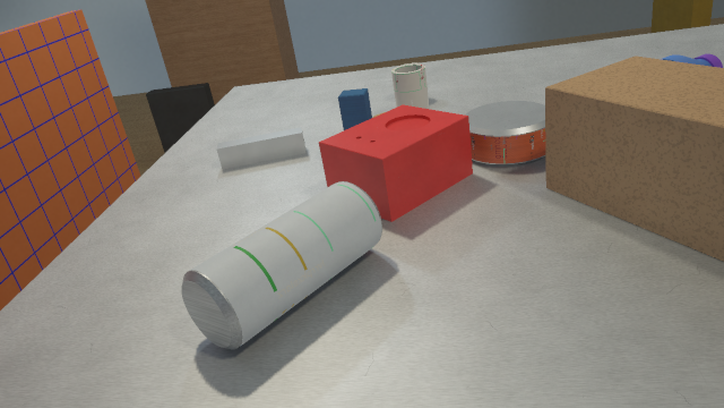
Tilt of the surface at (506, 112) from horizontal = 0 deg
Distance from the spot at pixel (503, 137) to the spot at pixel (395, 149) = 110 millimeters
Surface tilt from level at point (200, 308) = 90 deg
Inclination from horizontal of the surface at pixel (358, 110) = 90 deg
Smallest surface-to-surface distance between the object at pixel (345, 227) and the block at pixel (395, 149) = 36 millimeters
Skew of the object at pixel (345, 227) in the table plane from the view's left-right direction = 49 deg
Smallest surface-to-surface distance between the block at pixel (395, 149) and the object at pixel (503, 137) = 15 millimeters
